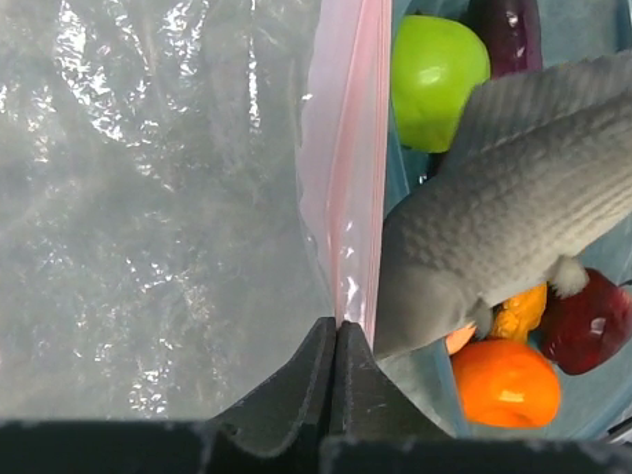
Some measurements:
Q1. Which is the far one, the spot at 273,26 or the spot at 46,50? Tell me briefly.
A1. The spot at 273,26, I'd say.

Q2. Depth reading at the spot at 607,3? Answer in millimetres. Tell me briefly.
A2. Around 466 millimetres.

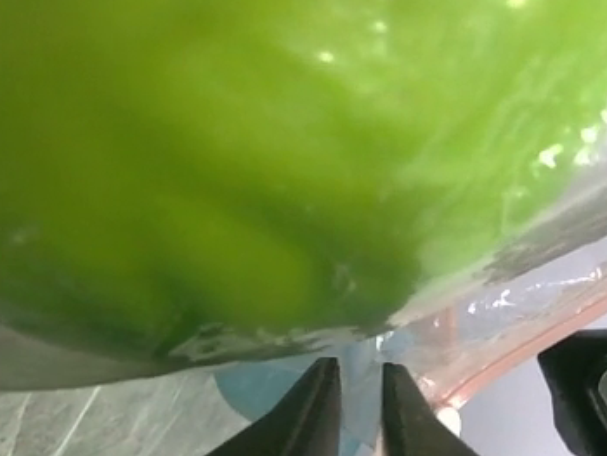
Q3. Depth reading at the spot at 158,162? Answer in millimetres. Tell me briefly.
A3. Around 78 millimetres.

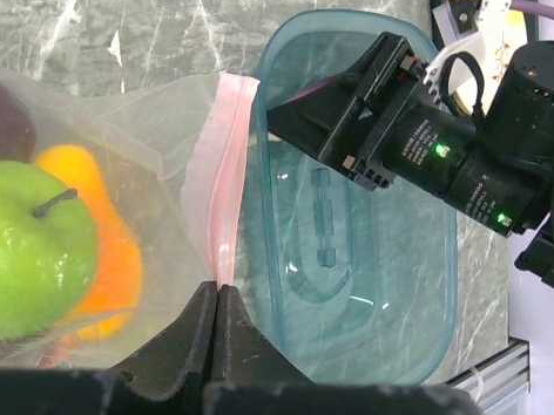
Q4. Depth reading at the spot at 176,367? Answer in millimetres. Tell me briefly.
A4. Around 78 millimetres.

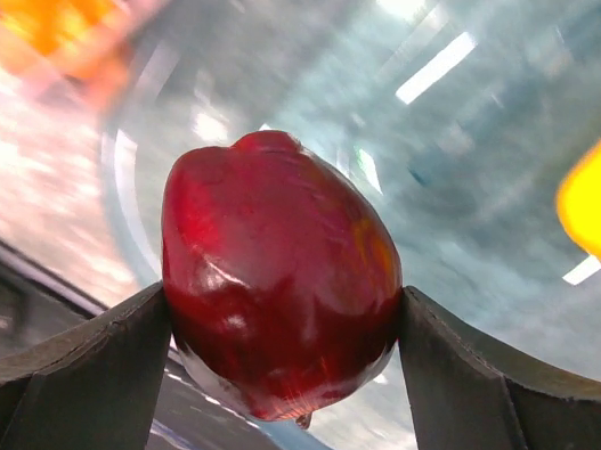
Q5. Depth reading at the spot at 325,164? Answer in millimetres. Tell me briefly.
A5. Around 132 millimetres.

